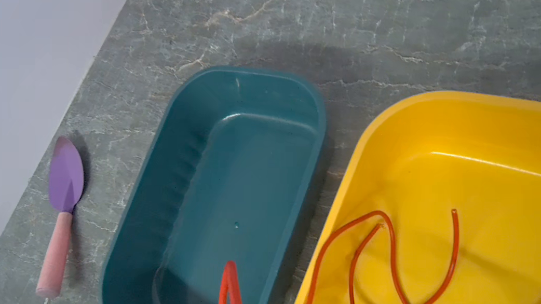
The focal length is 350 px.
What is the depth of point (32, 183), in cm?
53.8
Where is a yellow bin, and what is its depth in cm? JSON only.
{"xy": [533, 168], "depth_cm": 23.3}
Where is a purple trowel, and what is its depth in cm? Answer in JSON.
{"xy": [66, 164], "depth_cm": 49.2}
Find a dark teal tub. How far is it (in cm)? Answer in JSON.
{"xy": [222, 196], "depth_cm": 35.8}
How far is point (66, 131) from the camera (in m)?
0.533
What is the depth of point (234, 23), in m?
0.426
